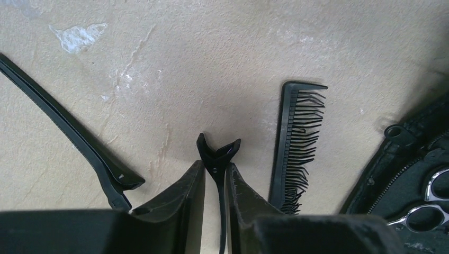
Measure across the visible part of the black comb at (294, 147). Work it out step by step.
Real size ~ 2.6 cm
Opposite edges: (276, 145), (315, 151)
Size in pixels = sqrt((315 - 276)**2 + (151 - 145)**2) = 39 px
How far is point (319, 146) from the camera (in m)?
0.145
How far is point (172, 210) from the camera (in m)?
0.072
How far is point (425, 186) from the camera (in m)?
0.145
